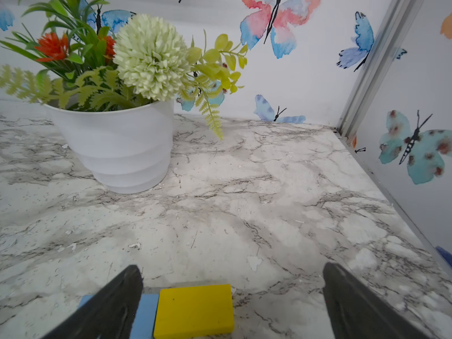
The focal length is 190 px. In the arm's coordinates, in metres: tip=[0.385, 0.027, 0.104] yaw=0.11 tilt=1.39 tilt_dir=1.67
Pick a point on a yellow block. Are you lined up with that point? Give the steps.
Yellow block: at (193, 311)
Going straight down, the gripper lands at: (220, 330)
Offset right in the image ≈ -0.021 m
Offset up in the image ≈ 0.010 m
Image right, in the arm's axes = (cos(yaw), sin(yaw)) = (cos(0.11), sin(0.11)) = (0.994, 0.110)
Image up, in the arm's axes = (-sin(yaw), cos(yaw)) = (-0.110, 0.994)
Move = offset right × image right + offset up × image up = -0.021 × (0.994, 0.110) + 0.010 × (-0.110, 0.994) = (-0.022, 0.008) m
Target = tip + move = (0.385, 0.027) + (-0.022, 0.008) = (0.363, 0.035) m
Length of the move = √((-0.022)² + 0.008²) = 0.023 m
Lined up (within 0.02 m)? 0.023 ≥ 0.02, so no
